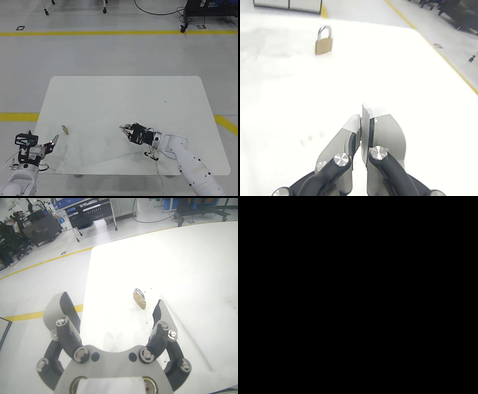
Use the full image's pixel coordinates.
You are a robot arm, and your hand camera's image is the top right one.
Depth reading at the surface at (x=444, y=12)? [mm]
roughly 3463 millimeters

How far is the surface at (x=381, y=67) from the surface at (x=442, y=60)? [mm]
roughly 244 millimeters

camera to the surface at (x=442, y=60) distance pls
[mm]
roughly 534 millimeters

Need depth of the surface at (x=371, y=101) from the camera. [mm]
roughly 326 millimeters

